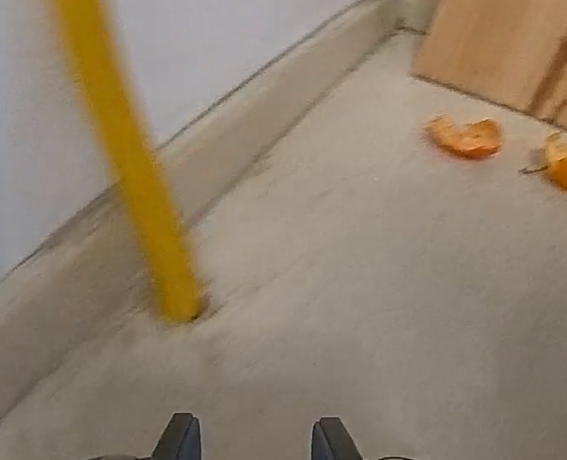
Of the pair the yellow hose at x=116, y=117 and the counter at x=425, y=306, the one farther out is the counter.
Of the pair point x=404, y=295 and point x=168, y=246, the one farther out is point x=404, y=295.
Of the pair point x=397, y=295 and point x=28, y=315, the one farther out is point x=397, y=295.
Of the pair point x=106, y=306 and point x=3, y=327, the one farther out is point x=106, y=306.
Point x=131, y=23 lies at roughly 0.230 m from the camera.
